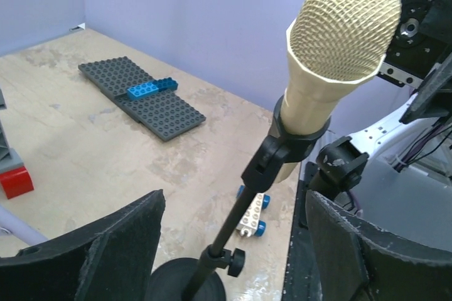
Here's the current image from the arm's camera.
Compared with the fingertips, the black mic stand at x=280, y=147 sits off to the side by 0.029 metres right.
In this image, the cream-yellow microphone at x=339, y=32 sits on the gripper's right.
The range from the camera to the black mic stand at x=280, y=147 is 0.178 metres.
